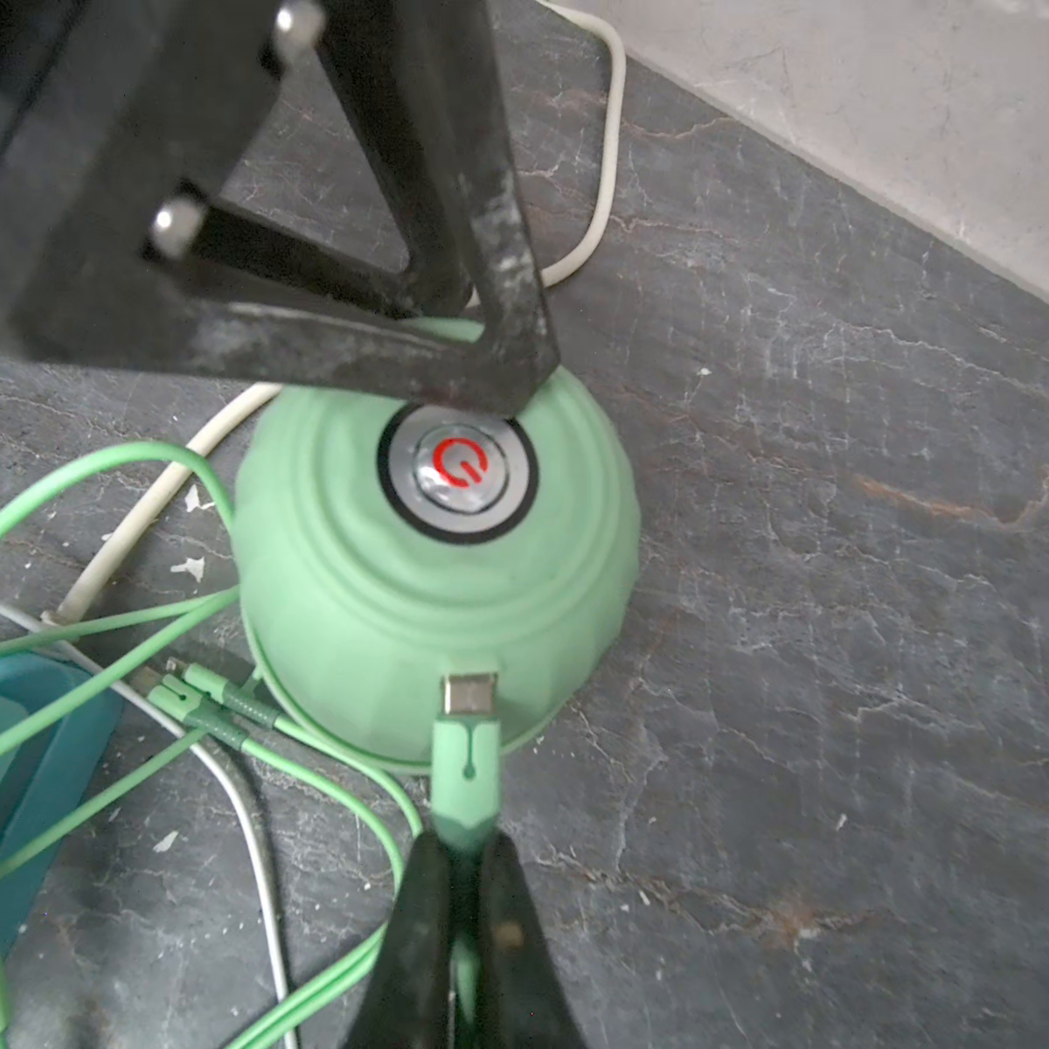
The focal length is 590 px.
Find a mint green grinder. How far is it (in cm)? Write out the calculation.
Position in the image: (437, 537)
Edge pixels: (241, 589), (637, 560)
Size in the image = √((637 - 241)² + (589 - 560)²) = 397 px
Real size ≈ 6.9 cm
Distance from the camera = focal length × real size / size in the image = 590 × 6.9 / 397 = 10.3 cm
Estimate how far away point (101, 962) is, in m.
0.165
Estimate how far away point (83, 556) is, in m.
0.199
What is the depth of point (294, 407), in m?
0.101
